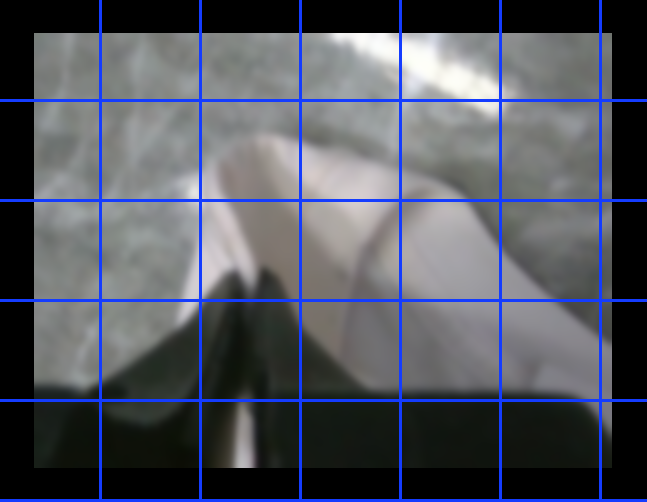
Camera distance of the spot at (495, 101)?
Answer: Approximately 14.7 centimeters.
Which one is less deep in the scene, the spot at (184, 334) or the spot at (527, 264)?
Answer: The spot at (184, 334).
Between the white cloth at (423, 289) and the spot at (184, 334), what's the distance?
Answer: Approximately 7.9 centimeters.
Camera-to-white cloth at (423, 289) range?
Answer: Approximately 16.1 centimeters.
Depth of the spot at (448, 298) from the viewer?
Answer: Approximately 15.8 centimeters.
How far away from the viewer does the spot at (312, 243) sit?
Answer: Approximately 16.5 centimeters.
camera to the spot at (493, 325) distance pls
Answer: Approximately 15.5 centimeters.
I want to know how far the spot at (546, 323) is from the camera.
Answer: Approximately 15.0 centimeters.
